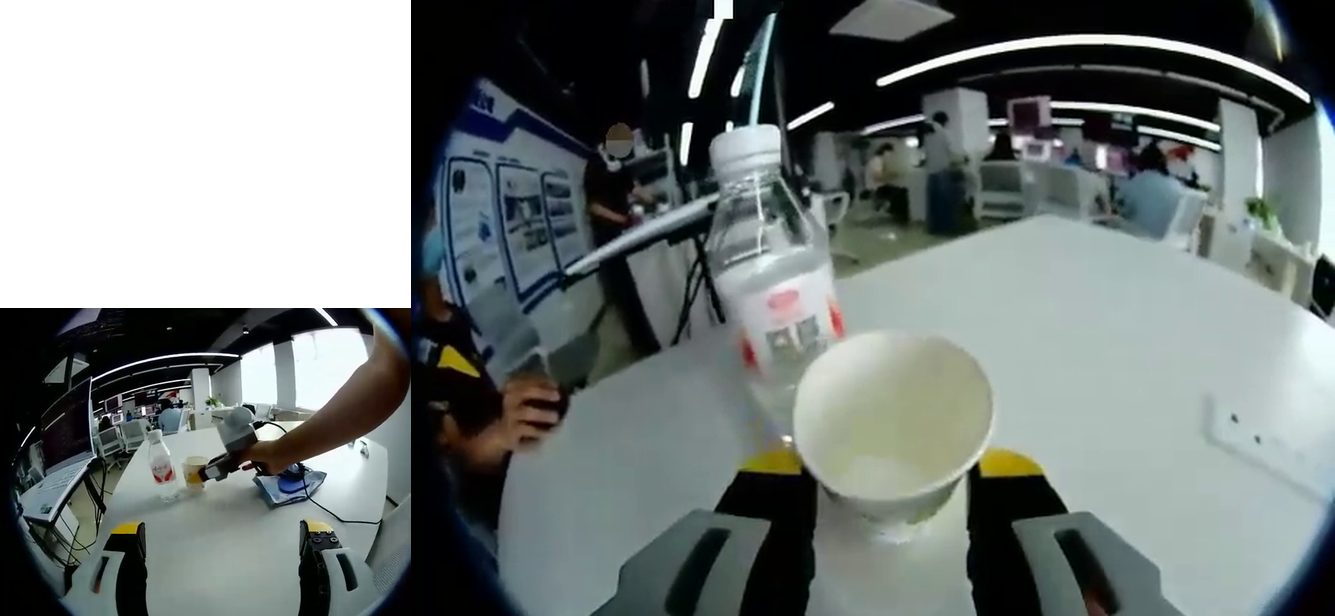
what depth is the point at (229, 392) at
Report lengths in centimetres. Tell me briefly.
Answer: About 500.9 cm.
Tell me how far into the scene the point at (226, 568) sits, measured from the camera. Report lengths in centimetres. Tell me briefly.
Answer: The point at (226, 568) sits about 17.0 cm away.
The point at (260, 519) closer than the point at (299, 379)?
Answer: yes
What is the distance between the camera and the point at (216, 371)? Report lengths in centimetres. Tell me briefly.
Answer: Looks like 547.9 cm.
